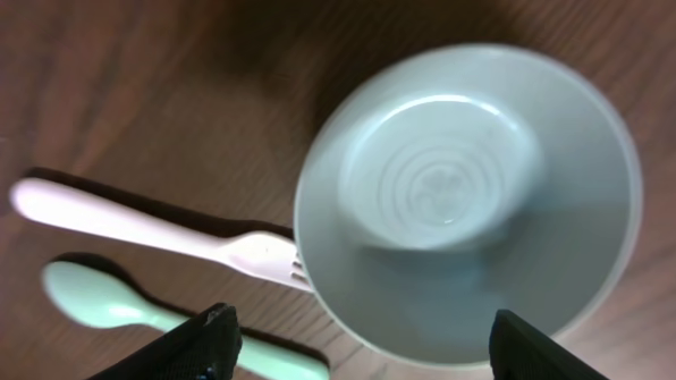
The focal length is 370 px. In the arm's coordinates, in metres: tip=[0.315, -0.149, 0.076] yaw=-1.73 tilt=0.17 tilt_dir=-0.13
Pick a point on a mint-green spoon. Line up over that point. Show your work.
Mint-green spoon: pixel (94, 298)
Going straight down, the gripper lands at: (361, 231)
Gap right in the picture: about -0.141 m
Gap up in the picture: about -0.041 m
Picture right, in the arm's axes = (cos(yaw), sin(yaw)) = (cos(-1.73), sin(-1.73)) = (-0.159, -0.987)
Picture up, in the arm's axes = (-sin(yaw), cos(yaw)) = (0.987, -0.159)
Move = gap right * picture right + gap up * picture up = -0.141 * (-0.159, -0.987) + (-0.041) * (0.987, -0.159) = (-0.018, 0.146) m
Goal = tip + move = (0.315, -0.149) + (-0.018, 0.146) = (0.297, -0.003) m
Length of the move = sqrt((-0.018)^2 + 0.146^2) = 0.147 m
Lined up before the move (within 0.02 m)? 0.147 >= 0.02, so no
